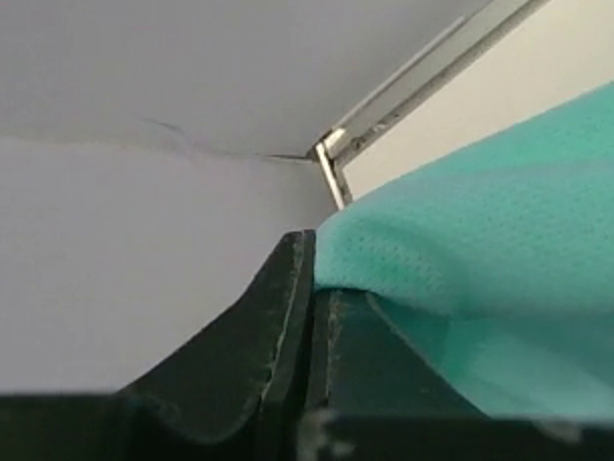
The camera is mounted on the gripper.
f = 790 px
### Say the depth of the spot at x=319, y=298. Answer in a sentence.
The camera is separated from the spot at x=319, y=298 by 0.110 m.

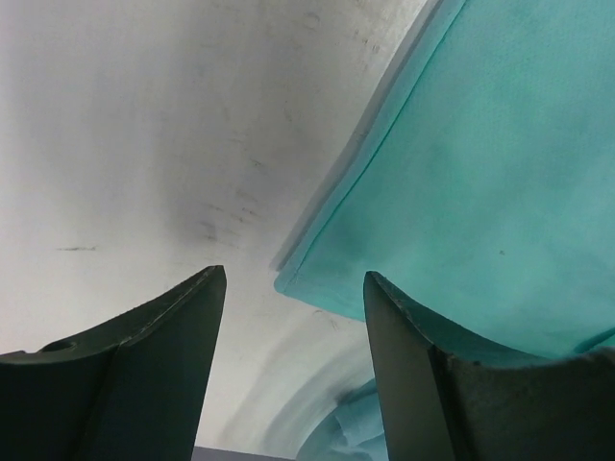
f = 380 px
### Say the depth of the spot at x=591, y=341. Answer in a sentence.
The camera is separated from the spot at x=591, y=341 by 0.224 m.

